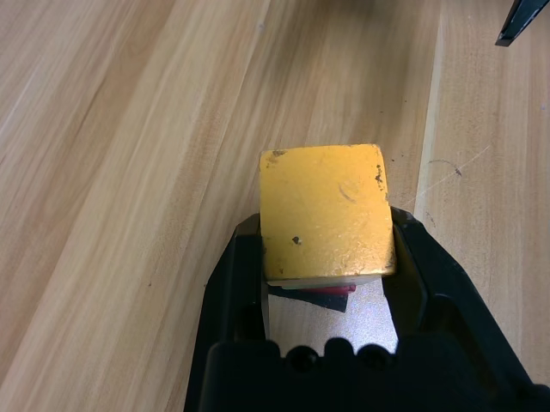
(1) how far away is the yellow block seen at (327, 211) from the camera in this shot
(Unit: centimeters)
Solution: 10.5
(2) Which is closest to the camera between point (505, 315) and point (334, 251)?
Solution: point (334, 251)
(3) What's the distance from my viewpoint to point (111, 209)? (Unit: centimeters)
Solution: 23.1
